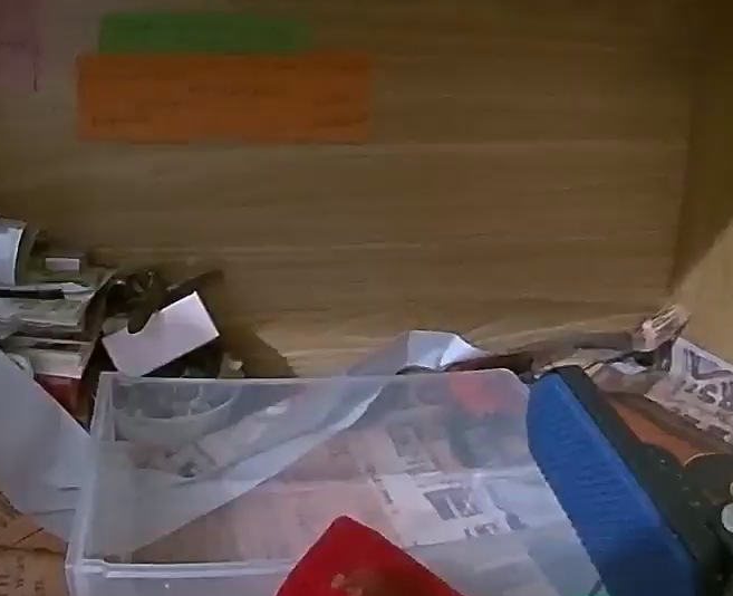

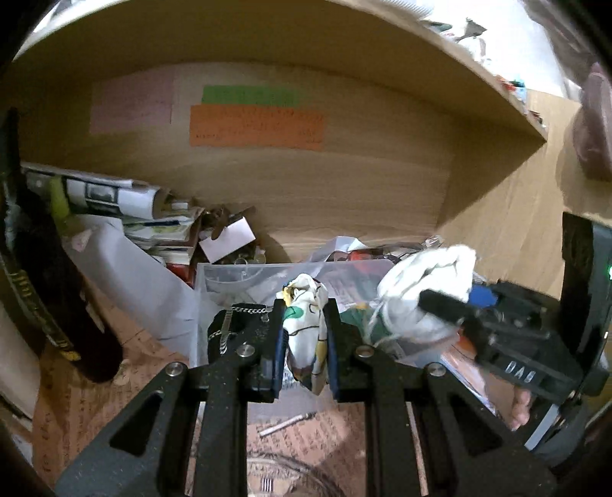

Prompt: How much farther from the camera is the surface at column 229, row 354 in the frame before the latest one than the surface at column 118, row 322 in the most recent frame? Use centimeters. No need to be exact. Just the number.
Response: 36

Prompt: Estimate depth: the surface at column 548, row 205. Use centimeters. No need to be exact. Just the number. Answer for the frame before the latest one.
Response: 57

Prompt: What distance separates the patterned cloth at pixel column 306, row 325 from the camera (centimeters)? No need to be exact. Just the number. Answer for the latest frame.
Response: 11

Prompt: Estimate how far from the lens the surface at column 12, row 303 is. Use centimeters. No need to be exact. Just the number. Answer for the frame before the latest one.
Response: 36

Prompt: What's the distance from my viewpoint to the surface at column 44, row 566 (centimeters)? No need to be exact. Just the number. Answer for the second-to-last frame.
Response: 32

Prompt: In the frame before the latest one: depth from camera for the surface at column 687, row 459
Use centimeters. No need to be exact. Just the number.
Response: 47

